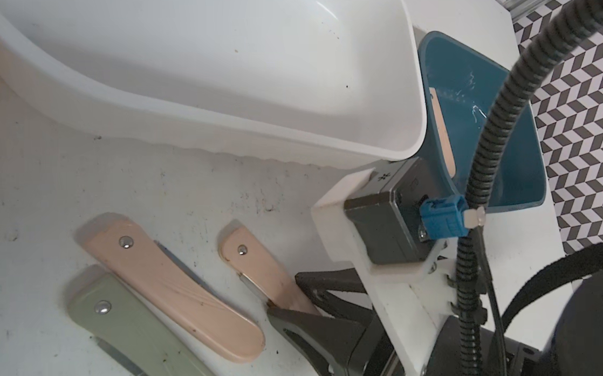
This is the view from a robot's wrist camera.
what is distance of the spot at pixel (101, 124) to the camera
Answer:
approximately 20.5 cm
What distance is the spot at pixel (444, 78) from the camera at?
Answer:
approximately 41.0 cm
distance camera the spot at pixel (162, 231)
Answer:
approximately 22.9 cm
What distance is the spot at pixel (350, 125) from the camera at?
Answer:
approximately 32.7 cm
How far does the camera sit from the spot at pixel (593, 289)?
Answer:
approximately 9.3 cm
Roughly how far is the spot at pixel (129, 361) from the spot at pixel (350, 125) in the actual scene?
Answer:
approximately 22.2 cm
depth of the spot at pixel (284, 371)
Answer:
approximately 24.3 cm
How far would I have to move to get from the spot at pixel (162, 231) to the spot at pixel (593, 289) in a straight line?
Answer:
approximately 21.2 cm
